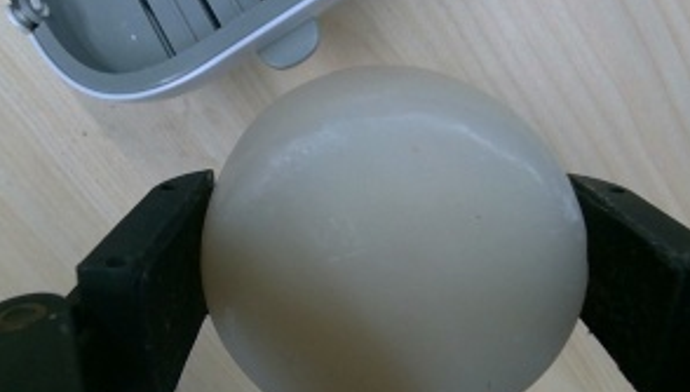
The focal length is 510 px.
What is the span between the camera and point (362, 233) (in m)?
0.072

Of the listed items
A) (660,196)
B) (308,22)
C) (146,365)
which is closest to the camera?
(146,365)

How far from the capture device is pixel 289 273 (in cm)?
7.5

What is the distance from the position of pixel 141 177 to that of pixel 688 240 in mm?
191

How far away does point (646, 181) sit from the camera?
224mm

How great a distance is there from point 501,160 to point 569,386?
0.726 ft

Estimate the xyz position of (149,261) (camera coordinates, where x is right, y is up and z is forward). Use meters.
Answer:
(-0.026, -0.009, 0.067)

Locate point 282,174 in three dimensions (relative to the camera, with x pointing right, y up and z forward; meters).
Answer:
(-0.009, 0.003, 0.071)

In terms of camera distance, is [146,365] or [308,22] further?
[308,22]

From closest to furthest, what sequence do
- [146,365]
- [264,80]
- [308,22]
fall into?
[146,365], [308,22], [264,80]

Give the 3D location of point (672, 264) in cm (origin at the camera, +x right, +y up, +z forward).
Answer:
(4.3, -0.9, 6.8)

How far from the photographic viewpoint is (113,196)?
0.211m

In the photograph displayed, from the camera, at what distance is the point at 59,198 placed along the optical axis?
21.1 cm

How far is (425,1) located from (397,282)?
0.155 m

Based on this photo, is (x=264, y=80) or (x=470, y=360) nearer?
(x=470, y=360)

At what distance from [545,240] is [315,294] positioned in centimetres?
3.4

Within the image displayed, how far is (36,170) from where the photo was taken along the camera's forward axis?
20.7 centimetres

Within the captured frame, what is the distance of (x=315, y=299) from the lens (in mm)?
75

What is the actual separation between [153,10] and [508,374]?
13.6cm

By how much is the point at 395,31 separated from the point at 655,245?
0.150 meters

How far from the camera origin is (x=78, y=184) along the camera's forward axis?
0.687 feet

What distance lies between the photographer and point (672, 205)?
228 mm

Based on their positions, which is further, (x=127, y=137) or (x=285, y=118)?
(x=127, y=137)
